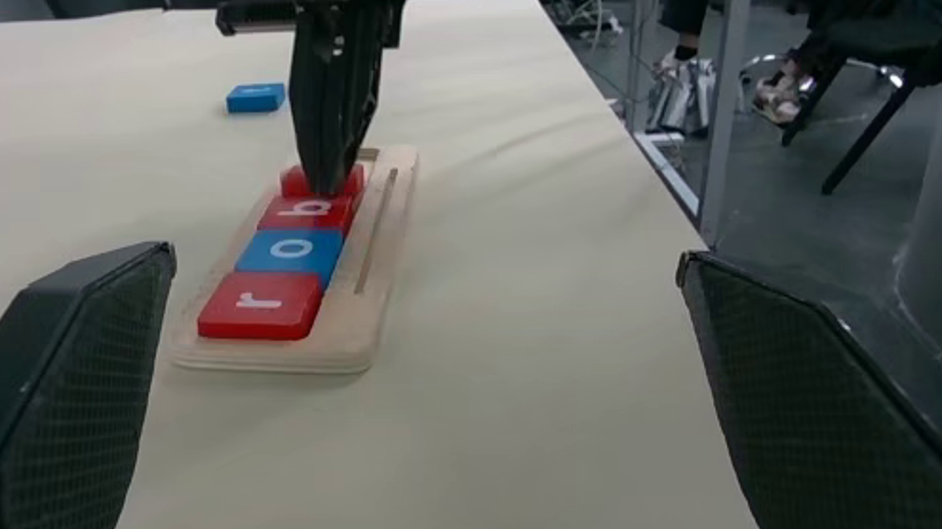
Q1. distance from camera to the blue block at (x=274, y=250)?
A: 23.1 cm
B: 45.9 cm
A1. A

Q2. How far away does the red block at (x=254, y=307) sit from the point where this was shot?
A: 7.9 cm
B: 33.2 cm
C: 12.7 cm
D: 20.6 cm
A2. D

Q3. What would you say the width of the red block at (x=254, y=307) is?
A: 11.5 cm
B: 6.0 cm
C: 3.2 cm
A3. C

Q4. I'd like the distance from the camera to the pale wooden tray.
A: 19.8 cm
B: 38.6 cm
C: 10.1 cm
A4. A

